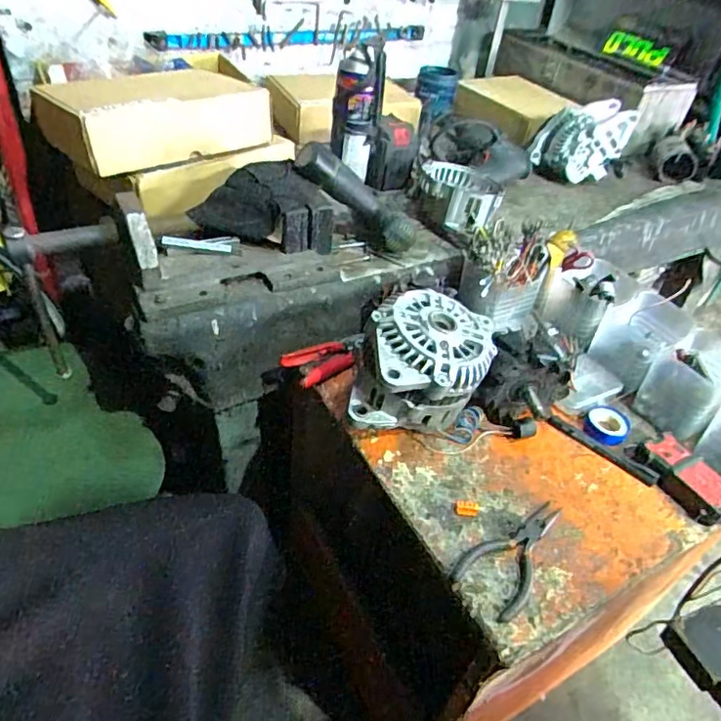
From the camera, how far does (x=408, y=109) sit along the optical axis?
116.4cm

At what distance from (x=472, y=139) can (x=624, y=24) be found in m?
0.745

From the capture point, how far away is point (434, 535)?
0.554m

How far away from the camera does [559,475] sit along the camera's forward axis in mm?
631

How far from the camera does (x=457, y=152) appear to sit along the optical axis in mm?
1056

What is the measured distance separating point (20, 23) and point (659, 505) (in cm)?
125.7

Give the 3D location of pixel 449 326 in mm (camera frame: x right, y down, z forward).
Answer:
(99, -37, 610)

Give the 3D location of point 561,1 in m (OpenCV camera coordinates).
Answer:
(0.559, -1.000, 1.538)

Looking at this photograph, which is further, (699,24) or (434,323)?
(699,24)

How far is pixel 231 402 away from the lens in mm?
764

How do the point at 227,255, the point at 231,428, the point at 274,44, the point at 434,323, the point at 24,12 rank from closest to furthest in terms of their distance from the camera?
the point at 434,323, the point at 227,255, the point at 231,428, the point at 24,12, the point at 274,44

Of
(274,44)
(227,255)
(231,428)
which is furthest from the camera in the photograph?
(274,44)

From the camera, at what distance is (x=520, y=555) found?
1.791 feet

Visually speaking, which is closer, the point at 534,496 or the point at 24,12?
the point at 534,496

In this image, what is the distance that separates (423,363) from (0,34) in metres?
1.003

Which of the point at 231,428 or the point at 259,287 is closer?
the point at 259,287

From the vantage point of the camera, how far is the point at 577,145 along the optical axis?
1.052 meters

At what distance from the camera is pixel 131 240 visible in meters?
0.635

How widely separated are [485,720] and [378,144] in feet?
3.105

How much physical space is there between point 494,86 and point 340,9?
1.333 feet

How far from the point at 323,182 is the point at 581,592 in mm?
588

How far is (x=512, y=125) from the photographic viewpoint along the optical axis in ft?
3.905

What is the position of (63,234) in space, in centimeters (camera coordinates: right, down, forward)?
(-34.5, -14.6, 64.2)
